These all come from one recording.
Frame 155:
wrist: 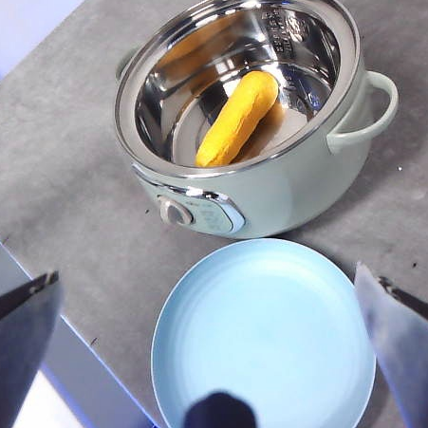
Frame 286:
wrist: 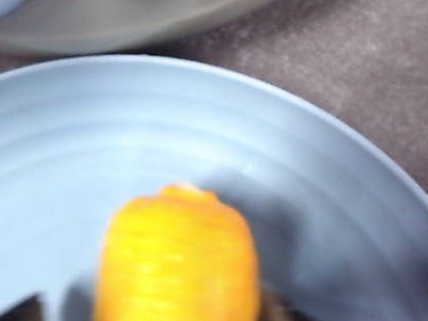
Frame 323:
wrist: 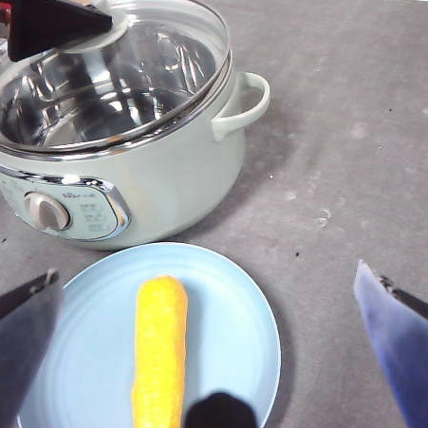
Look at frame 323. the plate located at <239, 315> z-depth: 14.0 inches.
